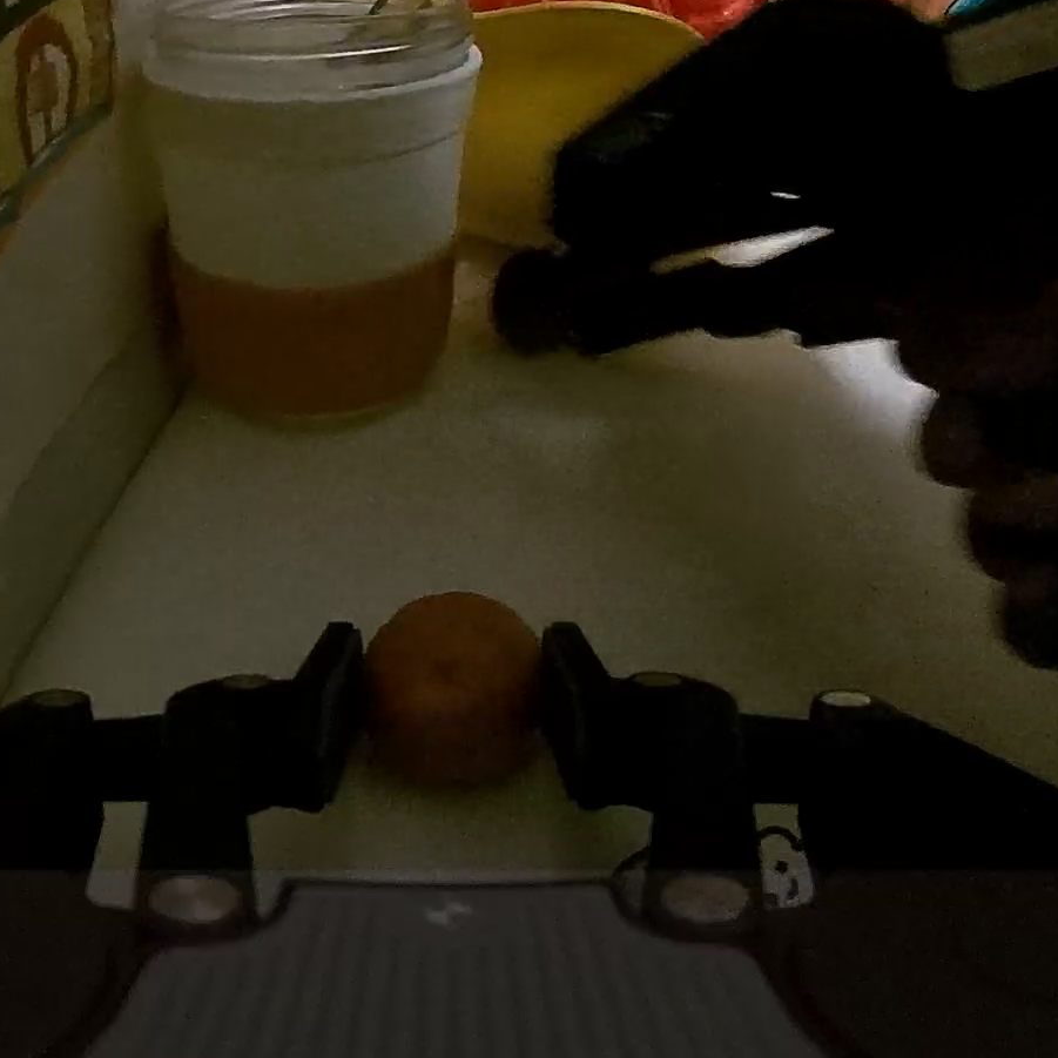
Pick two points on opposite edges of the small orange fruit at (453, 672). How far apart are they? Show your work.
True size ≈ 3.5 cm
Endpoints: (453, 591), (453, 793)
Size in pixels = 793 − 591 = 202 px
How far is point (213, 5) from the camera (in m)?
0.197
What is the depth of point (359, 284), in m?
0.204
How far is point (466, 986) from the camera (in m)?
0.050
